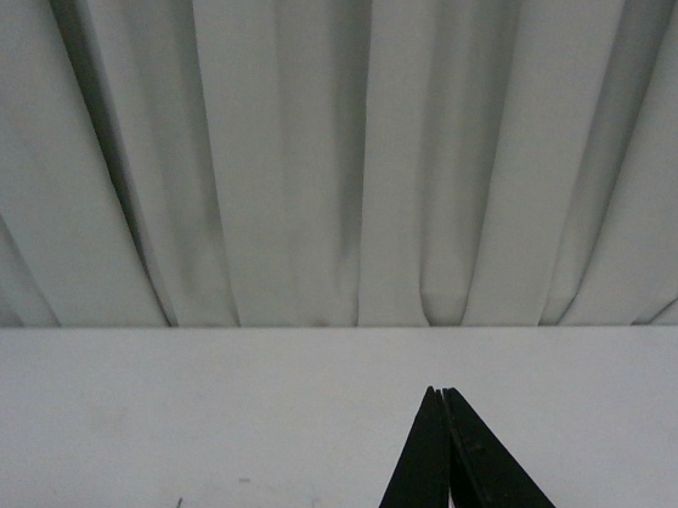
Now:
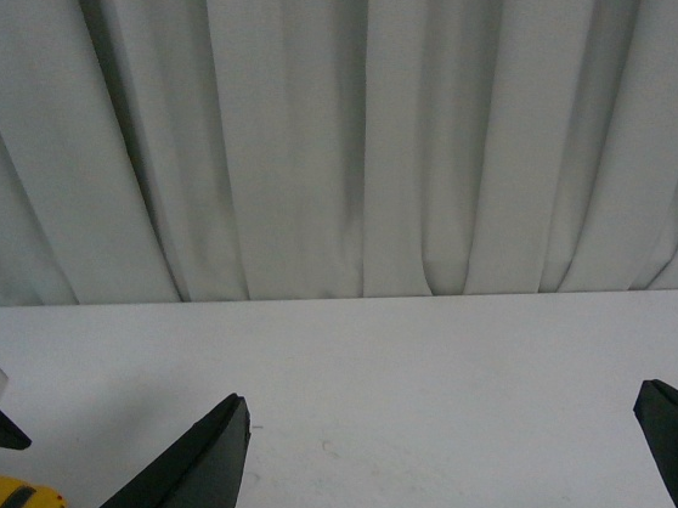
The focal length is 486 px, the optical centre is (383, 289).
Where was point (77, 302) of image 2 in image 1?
[58, 323]
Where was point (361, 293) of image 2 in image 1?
[356, 322]
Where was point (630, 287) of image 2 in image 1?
[633, 322]
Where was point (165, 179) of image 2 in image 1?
[150, 206]
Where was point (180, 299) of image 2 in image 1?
[166, 323]
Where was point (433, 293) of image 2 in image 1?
[430, 324]
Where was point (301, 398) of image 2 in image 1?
[291, 444]
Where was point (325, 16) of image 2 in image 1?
[324, 43]
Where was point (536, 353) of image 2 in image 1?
[535, 396]
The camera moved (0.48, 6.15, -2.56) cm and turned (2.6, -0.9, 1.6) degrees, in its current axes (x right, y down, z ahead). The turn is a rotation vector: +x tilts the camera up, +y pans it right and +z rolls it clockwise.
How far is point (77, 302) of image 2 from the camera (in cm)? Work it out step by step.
Same point in image 1: (58, 323)
Lens distortion: small
With the camera's turn undone = (58, 323) rotated by (-2.6, 0.9, -1.6) degrees = (69, 354)
Parallax in y = 354 − 302 = 52 px
Pixels from centre = 354 − 289 = 65 px
Depth = (focal length × move down − pixels from centre × move ahead) / parallax = (486 × 6.15 − 65 × (-2.56)) / 52 = (2988.9 − (-166.4)) / 52 = 3155.3 / 52 = 60.7 cm
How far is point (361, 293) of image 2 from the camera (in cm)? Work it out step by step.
Same point in image 1: (356, 322)
Lens distortion: small
With the camera's turn undone = (356, 322) rotated by (-2.6, 0.9, -1.6) degrees = (365, 345)
Parallax in y = 345 − 293 = 52 px
Pixels from centre = 345 − 289 = 56 px
Depth = (focal length × move down − pixels from centre × move ahead) / parallax = (486 × 6.15 − 56 × (-2.56)) / 52 = (2988.9 − (-143.36)) / 52 = 3132.26 / 52 = 60.2 cm
